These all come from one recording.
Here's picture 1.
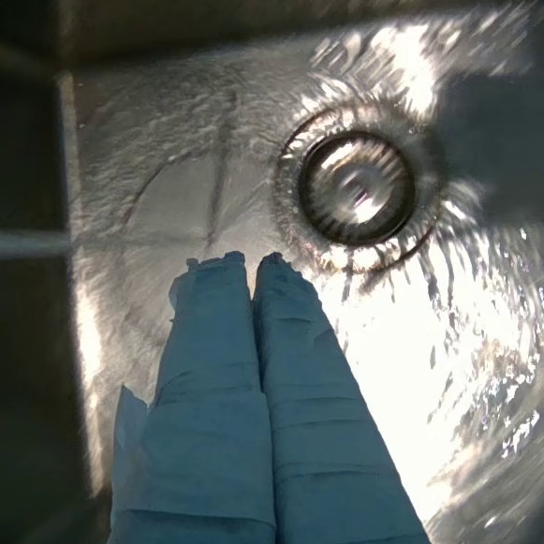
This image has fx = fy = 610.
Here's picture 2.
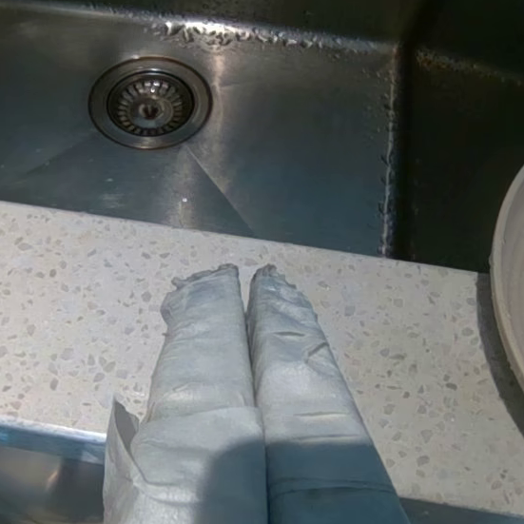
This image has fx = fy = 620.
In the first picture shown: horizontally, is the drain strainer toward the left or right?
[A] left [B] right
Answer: B
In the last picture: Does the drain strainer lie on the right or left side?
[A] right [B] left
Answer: B
